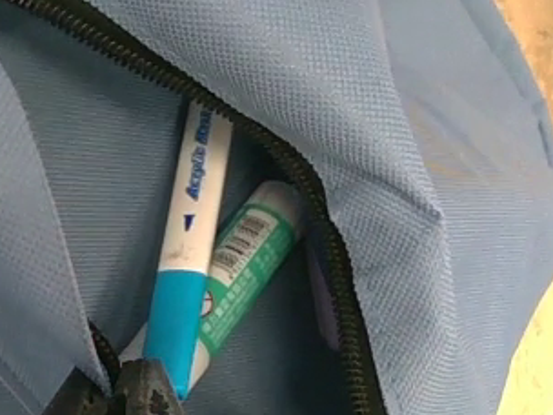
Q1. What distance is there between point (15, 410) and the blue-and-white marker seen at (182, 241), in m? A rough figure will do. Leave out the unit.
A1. 0.05

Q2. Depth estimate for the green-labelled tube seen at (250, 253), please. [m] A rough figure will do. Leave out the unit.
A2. 0.18

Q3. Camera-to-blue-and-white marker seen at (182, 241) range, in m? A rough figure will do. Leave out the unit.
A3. 0.17

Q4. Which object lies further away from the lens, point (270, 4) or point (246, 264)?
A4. point (246, 264)

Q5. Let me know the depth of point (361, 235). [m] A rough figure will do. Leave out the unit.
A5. 0.16

